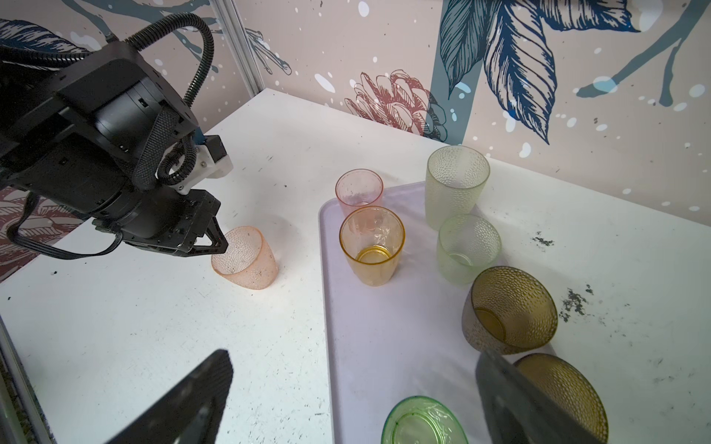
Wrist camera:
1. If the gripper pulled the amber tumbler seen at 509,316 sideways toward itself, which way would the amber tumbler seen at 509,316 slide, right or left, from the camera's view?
left
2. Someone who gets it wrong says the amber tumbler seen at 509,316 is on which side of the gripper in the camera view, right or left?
left
